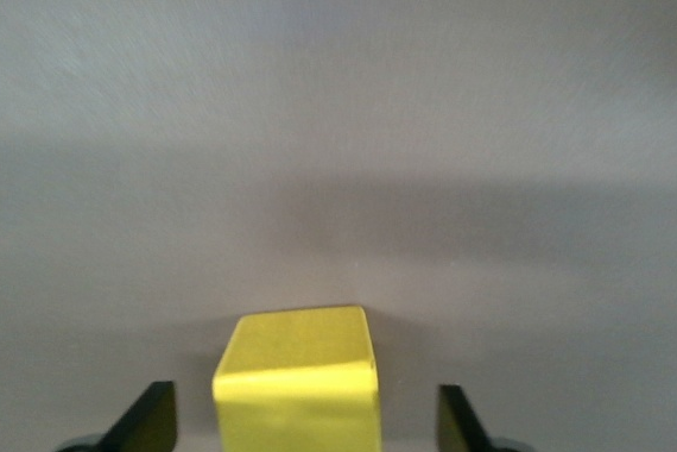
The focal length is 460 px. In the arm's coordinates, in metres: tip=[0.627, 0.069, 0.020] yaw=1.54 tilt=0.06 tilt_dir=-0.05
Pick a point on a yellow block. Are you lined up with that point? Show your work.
Yellow block: pixel (295, 383)
Going straight down, the gripper lands at: (311, 397)
Offset right in the image ≈ -0.003 m
Offset up in the image ≈ 0.020 m
Image right, in the arm's axes = (cos(yaw), sin(yaw)) = (cos(1.54), sin(1.54)) = (0.031, 1.000)
Image up, in the arm's axes = (-sin(yaw), cos(yaw)) = (-1.000, 0.031)
Move = offset right · image right + offset up · image up = -0.003 · (0.031, 1.000) + 0.020 · (-1.000, 0.031) = (-0.020, -0.002) m
New position = tip + move = (0.627, 0.069) + (-0.020, -0.002) = (0.607, 0.067) m
Length of the move = √((-0.020)² + (-0.002)²) = 0.02010 m
Lined up (within 0.02 m)? 0.02010 ≥ 0.02, so no
